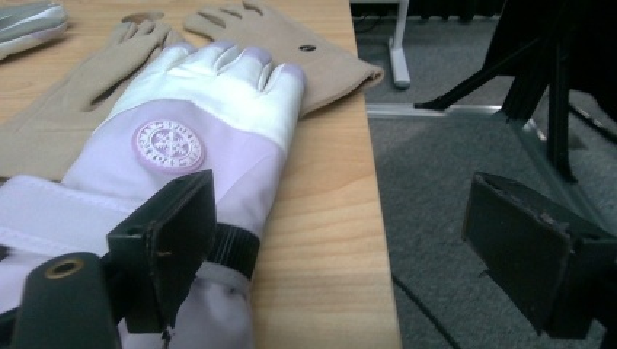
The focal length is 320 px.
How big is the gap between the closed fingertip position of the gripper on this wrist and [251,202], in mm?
39

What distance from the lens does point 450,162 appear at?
1.078 metres

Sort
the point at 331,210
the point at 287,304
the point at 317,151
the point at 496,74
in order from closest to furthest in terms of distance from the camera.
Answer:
the point at 287,304, the point at 331,210, the point at 317,151, the point at 496,74

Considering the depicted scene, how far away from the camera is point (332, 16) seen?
36.0 centimetres

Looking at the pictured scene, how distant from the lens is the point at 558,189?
38.11 inches

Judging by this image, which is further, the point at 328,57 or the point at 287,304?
the point at 328,57

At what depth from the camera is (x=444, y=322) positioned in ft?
2.352

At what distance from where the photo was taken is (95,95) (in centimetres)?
22.1

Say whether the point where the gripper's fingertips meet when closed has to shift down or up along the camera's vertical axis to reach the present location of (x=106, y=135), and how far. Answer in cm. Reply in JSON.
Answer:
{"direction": "up", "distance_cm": 2.4}

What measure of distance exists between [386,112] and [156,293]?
4.240 feet

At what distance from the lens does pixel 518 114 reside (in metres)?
1.193

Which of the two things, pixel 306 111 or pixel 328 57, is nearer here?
pixel 306 111

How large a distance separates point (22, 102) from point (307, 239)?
0.845ft

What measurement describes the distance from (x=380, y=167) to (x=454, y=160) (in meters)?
0.260

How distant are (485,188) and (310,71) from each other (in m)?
0.180

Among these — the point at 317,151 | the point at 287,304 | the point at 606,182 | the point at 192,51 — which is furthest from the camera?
the point at 606,182

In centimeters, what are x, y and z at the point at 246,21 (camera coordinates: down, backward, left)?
(-14.8, -30.4, 5.9)

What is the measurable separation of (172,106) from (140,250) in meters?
0.112

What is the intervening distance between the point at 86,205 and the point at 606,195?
1.287 m

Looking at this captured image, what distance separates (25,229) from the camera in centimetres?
10.6

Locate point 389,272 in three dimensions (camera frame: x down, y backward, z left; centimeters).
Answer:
(4.1, -13.2, -3.4)

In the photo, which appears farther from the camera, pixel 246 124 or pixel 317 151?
pixel 317 151

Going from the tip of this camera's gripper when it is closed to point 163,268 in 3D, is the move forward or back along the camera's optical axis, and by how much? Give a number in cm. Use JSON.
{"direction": "back", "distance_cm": 4.7}

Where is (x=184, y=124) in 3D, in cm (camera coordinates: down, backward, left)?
(-2.4, -15.0, 5.9)

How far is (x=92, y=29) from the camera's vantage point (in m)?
0.355

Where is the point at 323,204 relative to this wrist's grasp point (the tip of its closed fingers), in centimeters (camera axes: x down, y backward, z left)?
(0.9, -4.8, 0.1)

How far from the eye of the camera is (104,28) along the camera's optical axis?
14.03 inches
